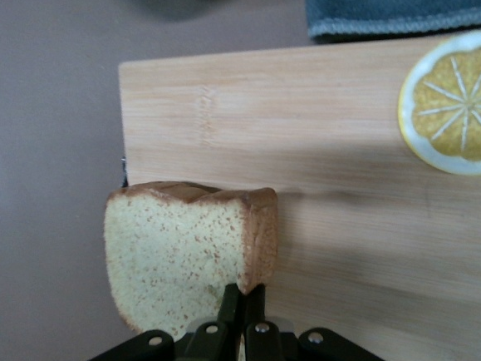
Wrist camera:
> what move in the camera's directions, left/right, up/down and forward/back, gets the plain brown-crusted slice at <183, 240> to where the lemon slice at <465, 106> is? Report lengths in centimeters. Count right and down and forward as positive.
[12.6, -6.2, -2.8]
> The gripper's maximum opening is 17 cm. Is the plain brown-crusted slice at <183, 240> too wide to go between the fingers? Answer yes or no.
no
